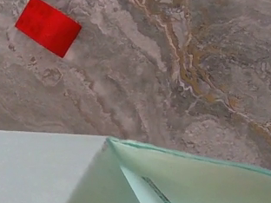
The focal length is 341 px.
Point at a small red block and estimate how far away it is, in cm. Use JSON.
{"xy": [48, 26], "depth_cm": 28.1}
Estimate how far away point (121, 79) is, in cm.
26.2
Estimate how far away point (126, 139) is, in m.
0.257
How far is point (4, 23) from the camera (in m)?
0.335
